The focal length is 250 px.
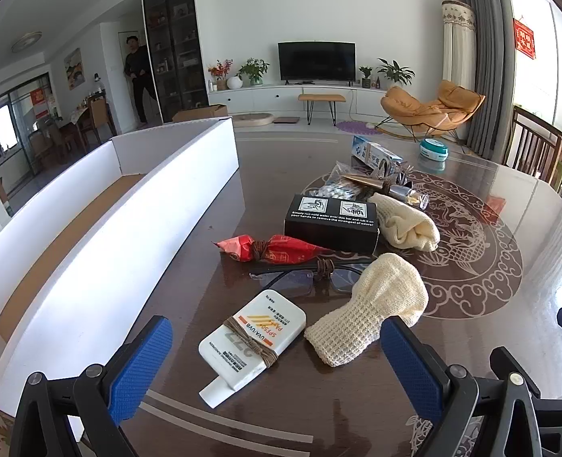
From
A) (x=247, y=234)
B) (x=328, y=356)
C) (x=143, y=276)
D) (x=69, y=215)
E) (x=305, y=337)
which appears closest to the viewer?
(x=328, y=356)

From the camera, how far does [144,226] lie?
0.222 meters

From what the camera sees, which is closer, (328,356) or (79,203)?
(328,356)

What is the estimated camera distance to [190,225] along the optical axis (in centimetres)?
31.0

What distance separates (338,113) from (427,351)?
290.6cm

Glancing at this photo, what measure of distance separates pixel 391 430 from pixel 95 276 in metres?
0.260

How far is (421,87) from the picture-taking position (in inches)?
89.14

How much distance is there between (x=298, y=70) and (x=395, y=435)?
3.147 meters

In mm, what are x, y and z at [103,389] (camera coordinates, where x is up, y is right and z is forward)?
(-50, -56, 51)

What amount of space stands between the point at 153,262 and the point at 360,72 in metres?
3.049

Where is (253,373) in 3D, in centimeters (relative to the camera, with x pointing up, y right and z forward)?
(-10.4, -2.0, 15.6)

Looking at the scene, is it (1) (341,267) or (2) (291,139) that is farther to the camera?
(2) (291,139)

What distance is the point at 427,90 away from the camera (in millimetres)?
2257

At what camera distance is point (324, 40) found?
2.233 meters

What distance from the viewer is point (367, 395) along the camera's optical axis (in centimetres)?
14.7

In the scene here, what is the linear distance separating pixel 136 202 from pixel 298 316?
0.594 ft

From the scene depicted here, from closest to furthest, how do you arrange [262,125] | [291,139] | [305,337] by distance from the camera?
[305,337] < [291,139] < [262,125]

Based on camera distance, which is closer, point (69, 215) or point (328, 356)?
point (328, 356)

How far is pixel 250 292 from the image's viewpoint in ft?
0.768

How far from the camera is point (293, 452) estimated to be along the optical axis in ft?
0.386

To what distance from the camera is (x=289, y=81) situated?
2660mm

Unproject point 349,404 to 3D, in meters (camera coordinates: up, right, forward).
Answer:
(-0.128, 0.052, 0.144)

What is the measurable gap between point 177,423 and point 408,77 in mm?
3220
